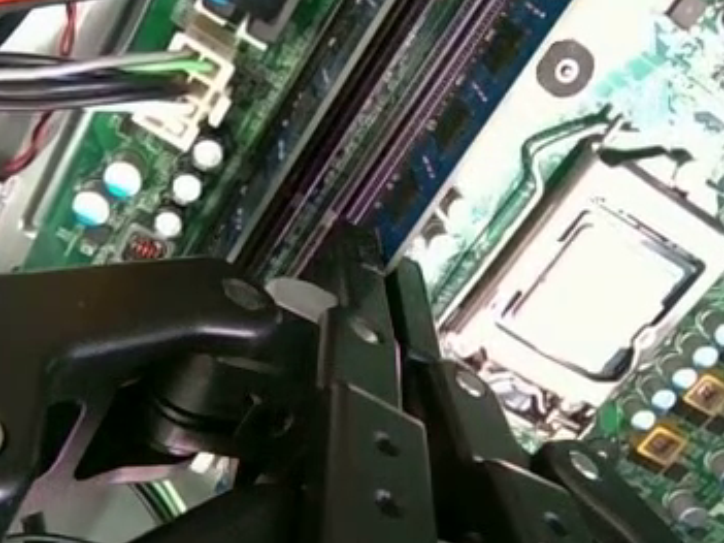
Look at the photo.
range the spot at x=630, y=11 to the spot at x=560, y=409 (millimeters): 96
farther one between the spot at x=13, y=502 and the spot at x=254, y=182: spot at x=254, y=182
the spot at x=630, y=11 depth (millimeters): 173
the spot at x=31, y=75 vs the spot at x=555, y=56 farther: spot at x=555, y=56
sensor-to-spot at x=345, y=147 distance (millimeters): 175
